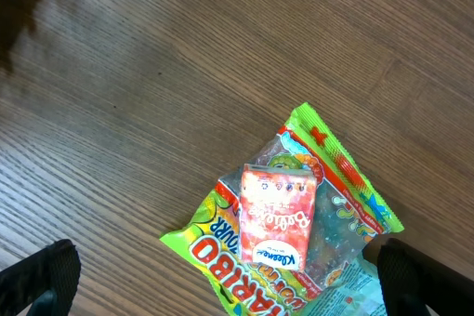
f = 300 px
the pink tissue pack est. width (centimeters) ... 5.1
the pink tissue pack longest visible dimension (centimeters) ... 7.2
direct distance the pink tissue pack near [278, 215]–the green Haribo bag near [341, 212] (centimeters) ... 6.0
